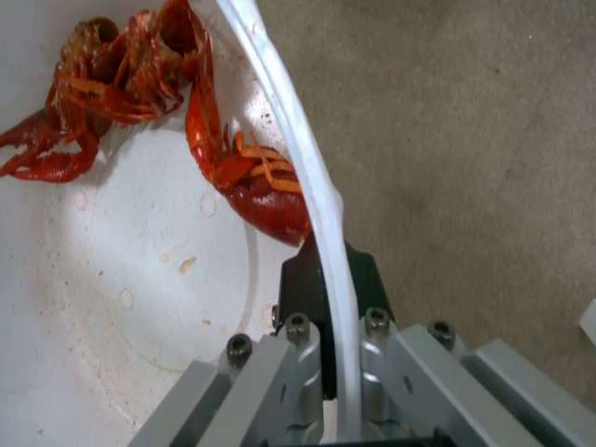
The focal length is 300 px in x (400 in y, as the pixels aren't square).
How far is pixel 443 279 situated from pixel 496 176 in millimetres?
196

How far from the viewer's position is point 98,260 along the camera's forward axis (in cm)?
20.1

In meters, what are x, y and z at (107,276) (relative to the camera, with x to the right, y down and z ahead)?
(-0.127, 0.027, 0.202)

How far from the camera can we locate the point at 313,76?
67.8cm

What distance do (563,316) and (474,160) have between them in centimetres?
30.5

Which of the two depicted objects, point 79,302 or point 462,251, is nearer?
point 79,302

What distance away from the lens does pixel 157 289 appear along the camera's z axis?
0.195 metres

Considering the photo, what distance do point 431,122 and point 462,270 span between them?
0.254m

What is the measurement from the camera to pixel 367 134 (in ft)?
2.209

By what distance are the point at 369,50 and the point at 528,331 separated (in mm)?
567

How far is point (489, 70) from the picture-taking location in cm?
59.0

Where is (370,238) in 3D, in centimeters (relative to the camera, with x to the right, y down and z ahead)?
(17.1, 2.7, 71.7)

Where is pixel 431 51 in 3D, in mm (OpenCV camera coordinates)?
(271, -260, 611)

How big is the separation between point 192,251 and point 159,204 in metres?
0.030

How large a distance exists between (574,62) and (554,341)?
418mm

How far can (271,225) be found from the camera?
0.151 metres

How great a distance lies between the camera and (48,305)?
7.86 inches

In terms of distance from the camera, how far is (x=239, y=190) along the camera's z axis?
14.9cm

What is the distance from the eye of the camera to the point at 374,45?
636 mm

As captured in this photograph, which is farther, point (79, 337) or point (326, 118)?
point (326, 118)

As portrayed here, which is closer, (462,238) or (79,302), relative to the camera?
(79,302)
